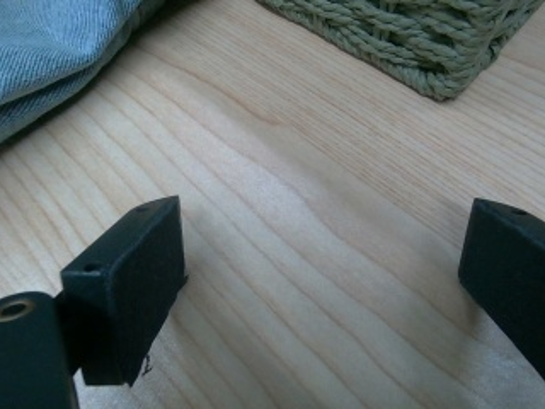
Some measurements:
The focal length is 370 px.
Distance from camera: which is greater, point (309, 258) or point (261, 72)?
point (261, 72)
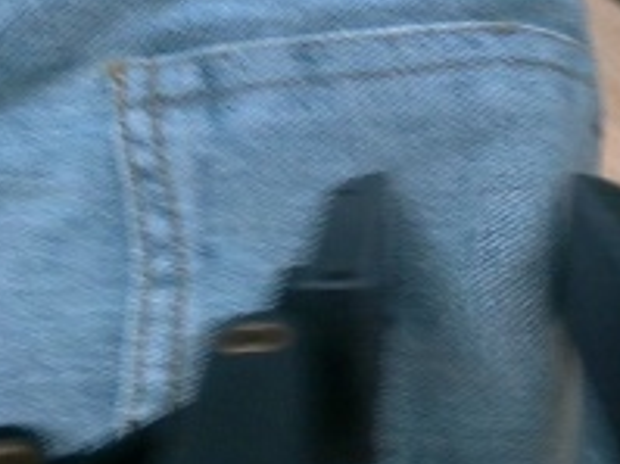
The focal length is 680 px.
Distance from camera: which is greater, point (138, 135) or point (521, 179)?
point (138, 135)
